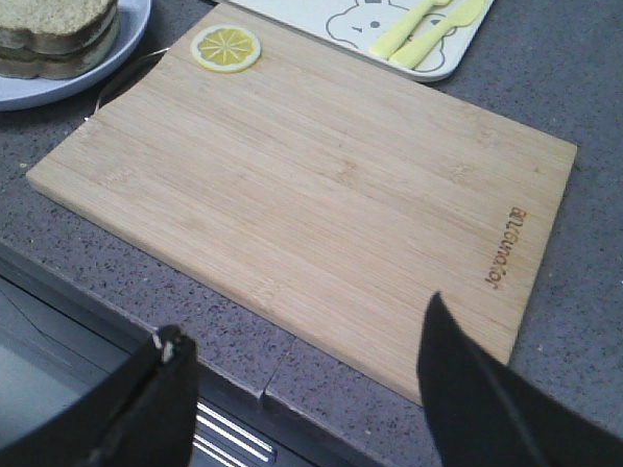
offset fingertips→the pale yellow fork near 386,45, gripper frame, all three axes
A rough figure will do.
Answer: About 76 mm to the right, 54 mm up and 387 mm forward.
